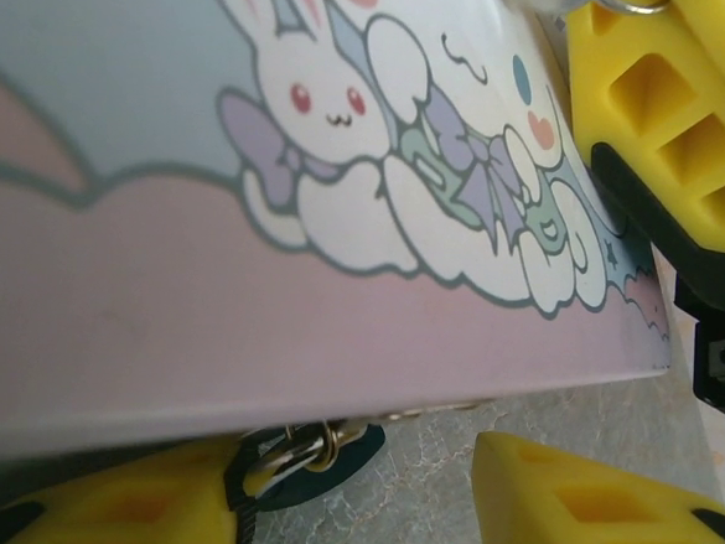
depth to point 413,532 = 0.142 m
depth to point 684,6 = 0.064 m
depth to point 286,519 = 0.112 m
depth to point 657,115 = 0.077 m
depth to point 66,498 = 0.065 m
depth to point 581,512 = 0.071 m
